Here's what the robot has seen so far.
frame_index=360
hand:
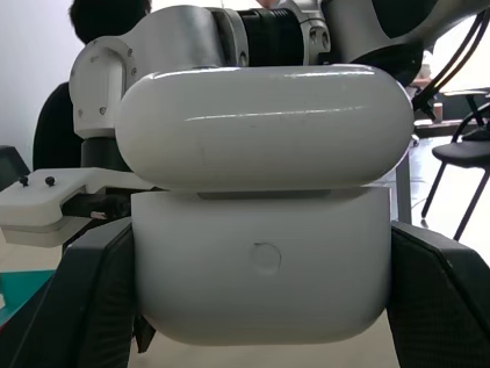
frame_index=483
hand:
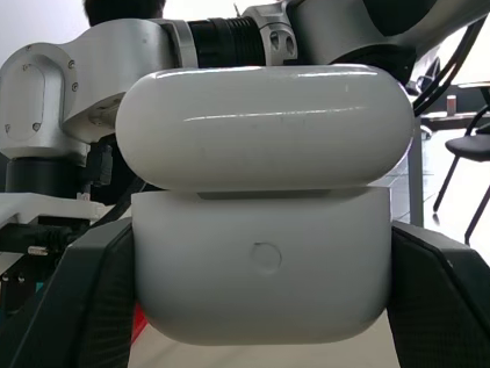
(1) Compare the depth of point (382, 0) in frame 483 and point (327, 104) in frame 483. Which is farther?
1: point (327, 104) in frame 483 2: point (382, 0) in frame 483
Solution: 2
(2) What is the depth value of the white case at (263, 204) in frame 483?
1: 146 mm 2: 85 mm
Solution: 2
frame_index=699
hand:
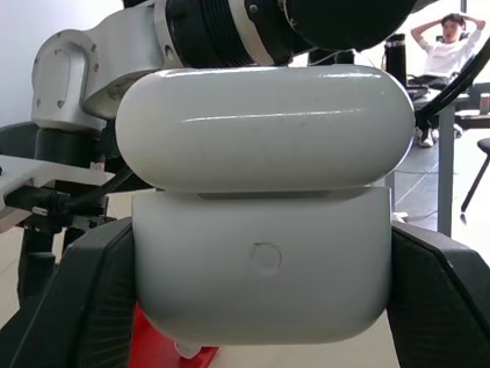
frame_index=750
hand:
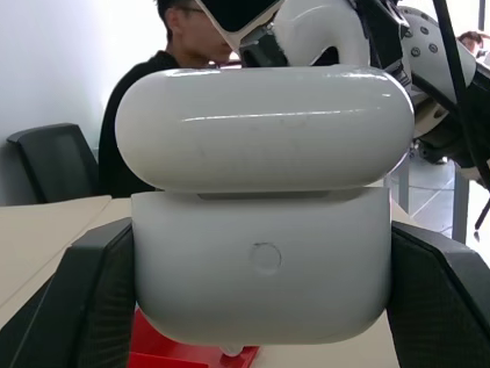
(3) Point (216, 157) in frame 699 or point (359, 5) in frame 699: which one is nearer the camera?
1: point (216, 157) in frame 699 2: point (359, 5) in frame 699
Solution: 1
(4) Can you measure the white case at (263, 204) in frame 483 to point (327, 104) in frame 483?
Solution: 21 mm.
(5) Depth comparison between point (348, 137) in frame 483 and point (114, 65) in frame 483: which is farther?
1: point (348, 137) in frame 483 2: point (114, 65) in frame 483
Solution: 2
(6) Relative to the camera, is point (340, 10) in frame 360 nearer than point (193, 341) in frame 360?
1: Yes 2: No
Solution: 2
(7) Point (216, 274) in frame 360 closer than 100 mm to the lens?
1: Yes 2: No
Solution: 1
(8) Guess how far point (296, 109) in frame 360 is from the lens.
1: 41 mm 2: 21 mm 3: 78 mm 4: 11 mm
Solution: 3
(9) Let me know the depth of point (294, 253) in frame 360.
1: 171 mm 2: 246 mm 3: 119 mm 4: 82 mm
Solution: 4
